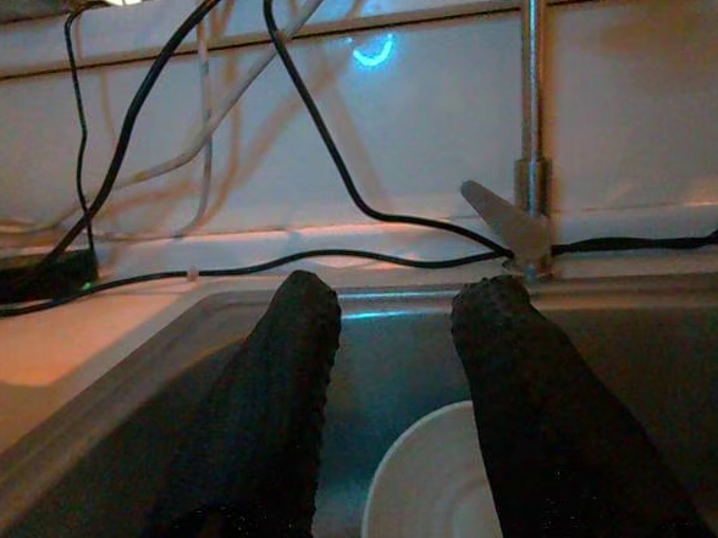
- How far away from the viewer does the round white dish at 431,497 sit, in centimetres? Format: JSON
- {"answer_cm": 34.4}
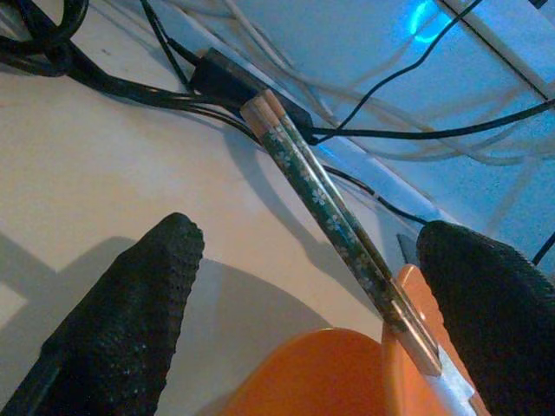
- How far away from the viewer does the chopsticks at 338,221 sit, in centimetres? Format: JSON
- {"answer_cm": 10.4}
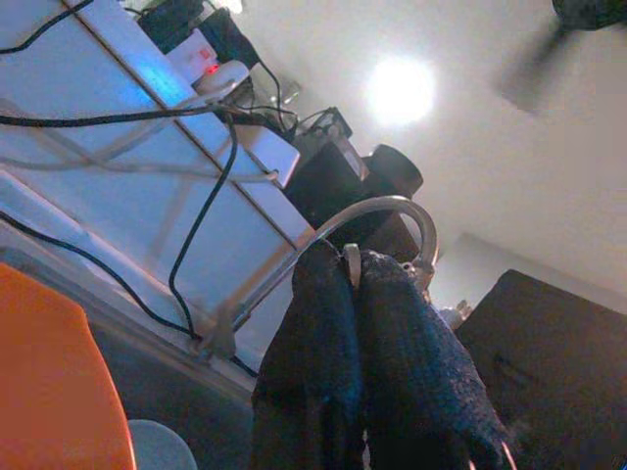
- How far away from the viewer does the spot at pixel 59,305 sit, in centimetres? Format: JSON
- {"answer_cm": 20.3}
